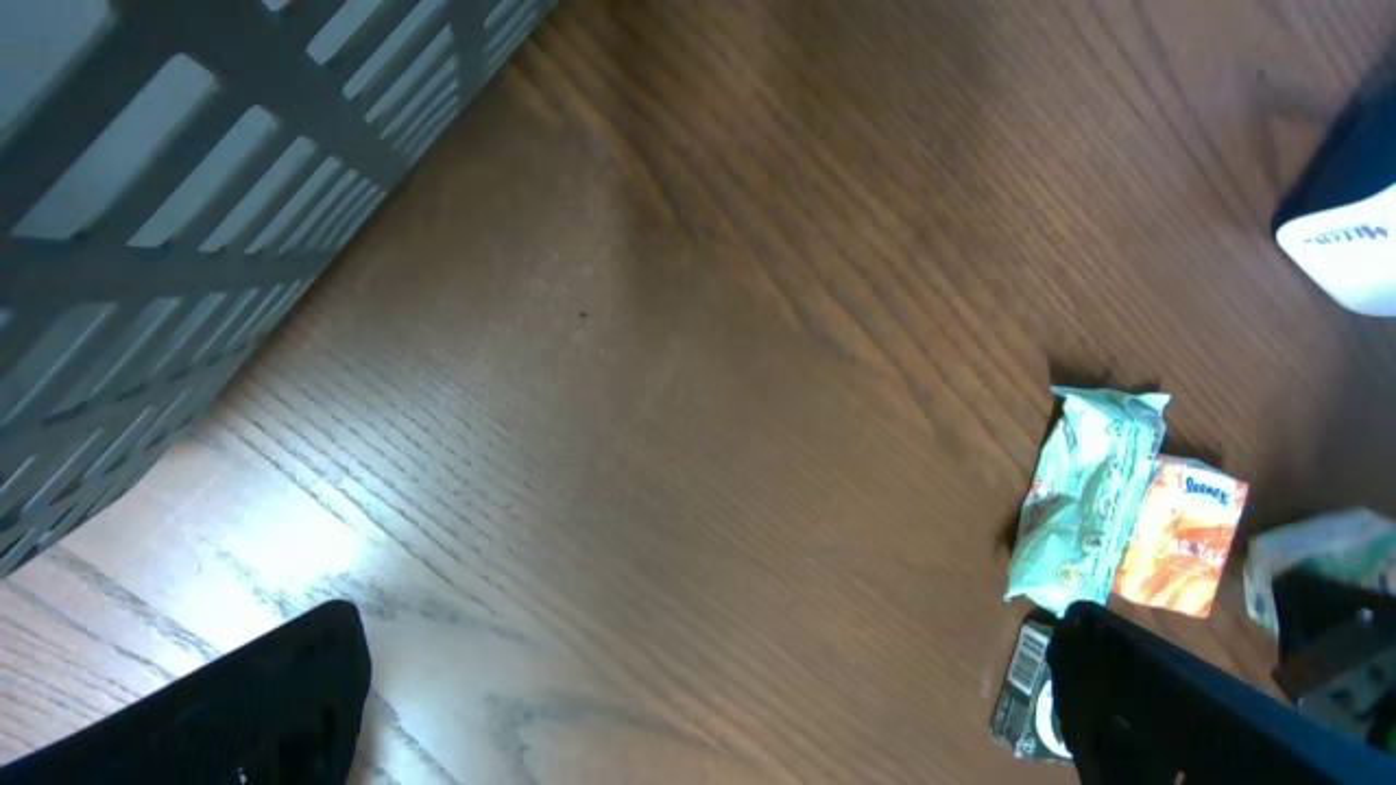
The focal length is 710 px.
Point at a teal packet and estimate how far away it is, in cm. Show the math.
Pixel: (1093, 476)
Edge pixels: (1056, 613), (1113, 391)
Apparent size = √((1113 − 1056)² + (613 − 391)²) = 229 px
Actual size ≈ 10.9 cm
Distance from the camera = focal length × actual size / apparent size = 710 × 10.9 / 229 = 33.8 cm
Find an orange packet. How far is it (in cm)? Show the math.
Pixel: (1194, 500)
Edge pixels: (1158, 607), (1205, 464)
Apparent size = √((1205 − 1158)² + (607 − 464)²) = 151 px
Actual size ≈ 7.5 cm
Distance from the camera = focal length × actual size / apparent size = 710 × 7.5 / 151 = 35.3 cm
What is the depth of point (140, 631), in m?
0.272
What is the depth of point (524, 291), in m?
0.290
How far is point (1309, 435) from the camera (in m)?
0.397
